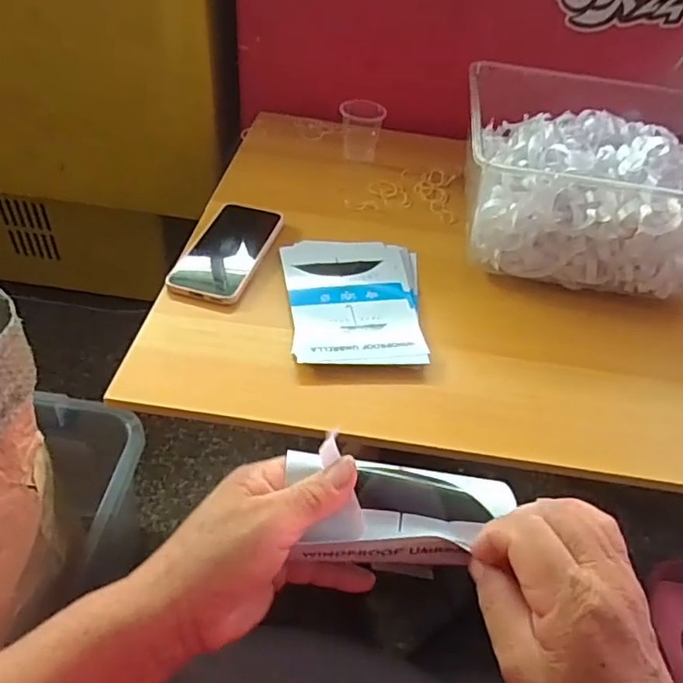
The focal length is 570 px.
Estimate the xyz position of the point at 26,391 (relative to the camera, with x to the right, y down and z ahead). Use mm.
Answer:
(-219, 35, 398)

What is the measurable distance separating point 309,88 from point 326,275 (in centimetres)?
63.8

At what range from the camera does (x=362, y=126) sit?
2.621 ft

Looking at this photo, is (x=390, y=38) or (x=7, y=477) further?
(x=390, y=38)

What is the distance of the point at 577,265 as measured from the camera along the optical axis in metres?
0.604

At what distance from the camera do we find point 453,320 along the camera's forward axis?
2.401 ft

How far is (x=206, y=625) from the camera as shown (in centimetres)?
25.1

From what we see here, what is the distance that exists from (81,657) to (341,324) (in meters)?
0.371

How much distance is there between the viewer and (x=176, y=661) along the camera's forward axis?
252mm

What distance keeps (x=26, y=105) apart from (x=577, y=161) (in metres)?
0.948

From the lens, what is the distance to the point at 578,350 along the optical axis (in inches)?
27.24

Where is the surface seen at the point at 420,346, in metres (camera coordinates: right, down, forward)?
(0.074, 0.005, 0.540)

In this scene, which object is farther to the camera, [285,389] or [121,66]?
[121,66]

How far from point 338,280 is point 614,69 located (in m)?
0.557

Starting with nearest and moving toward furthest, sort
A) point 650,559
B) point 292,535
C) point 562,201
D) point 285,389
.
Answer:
1. point 292,535
2. point 285,389
3. point 562,201
4. point 650,559

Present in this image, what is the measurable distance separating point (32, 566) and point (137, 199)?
0.807 metres

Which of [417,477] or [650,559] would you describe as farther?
[650,559]

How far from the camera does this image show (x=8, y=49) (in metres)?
0.942

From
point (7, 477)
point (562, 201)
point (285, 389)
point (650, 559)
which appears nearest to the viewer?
point (7, 477)

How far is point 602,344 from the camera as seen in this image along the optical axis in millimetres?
676

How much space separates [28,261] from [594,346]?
1.264 metres

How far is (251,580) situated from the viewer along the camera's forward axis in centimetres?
25.5

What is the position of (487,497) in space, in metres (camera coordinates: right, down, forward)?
(0.075, 0.080, 0.295)
